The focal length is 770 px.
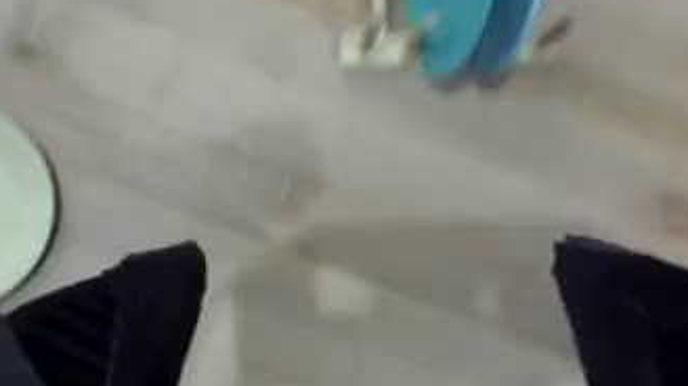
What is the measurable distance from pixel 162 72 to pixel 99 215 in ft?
0.28

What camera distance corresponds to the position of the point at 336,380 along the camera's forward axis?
428 mm

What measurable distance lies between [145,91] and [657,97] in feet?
0.99

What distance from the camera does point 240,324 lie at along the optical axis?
426 mm

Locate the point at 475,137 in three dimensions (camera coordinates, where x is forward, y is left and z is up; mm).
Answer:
(446, -77, 32)

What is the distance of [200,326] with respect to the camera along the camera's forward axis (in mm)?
424

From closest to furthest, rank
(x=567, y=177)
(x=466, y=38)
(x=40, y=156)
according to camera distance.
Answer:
(x=466, y=38) → (x=40, y=156) → (x=567, y=177)

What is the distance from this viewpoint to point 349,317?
16.99 inches

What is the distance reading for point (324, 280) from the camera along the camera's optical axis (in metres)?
0.43

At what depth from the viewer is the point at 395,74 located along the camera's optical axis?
444mm

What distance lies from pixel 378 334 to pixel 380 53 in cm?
15.8

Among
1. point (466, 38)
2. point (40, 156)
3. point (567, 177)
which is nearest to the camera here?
point (466, 38)

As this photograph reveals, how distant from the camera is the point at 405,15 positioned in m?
0.45

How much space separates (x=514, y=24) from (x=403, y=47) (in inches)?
3.41

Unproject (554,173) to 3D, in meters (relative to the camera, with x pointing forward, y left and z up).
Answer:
(0.448, -0.124, 0.012)

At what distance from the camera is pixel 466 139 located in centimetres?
44.5

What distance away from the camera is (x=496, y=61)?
37.7cm

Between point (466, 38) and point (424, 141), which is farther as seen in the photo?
point (424, 141)

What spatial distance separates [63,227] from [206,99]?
104mm

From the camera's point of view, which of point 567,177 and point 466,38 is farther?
point 567,177

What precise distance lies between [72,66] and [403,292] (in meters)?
0.22

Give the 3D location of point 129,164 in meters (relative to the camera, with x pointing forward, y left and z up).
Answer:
(0.428, 0.118, 0.016)

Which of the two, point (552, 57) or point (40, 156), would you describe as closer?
point (40, 156)
